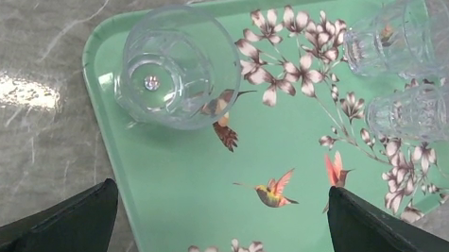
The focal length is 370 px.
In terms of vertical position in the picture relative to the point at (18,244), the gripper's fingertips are further up.
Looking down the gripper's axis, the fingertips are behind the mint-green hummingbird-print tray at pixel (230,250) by 7.5 cm.
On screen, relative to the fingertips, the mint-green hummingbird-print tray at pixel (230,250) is lower.
